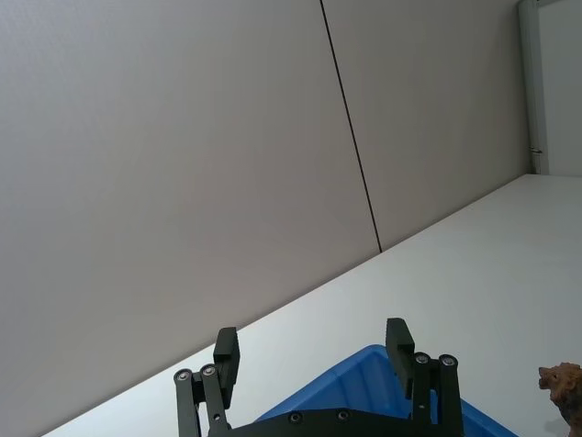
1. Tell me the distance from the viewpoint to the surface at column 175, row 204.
I'd say 489 mm.
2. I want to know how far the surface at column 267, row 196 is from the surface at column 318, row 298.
Approximately 180 mm.
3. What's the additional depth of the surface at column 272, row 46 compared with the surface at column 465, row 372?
Roughly 141 mm.
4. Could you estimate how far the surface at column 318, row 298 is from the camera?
Around 575 mm.
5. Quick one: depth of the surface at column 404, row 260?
Around 611 mm.
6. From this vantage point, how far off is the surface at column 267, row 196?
Looks like 548 mm.
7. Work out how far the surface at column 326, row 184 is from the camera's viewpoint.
It's 591 mm away.
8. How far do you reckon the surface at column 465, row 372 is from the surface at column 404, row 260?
About 256 mm apart.
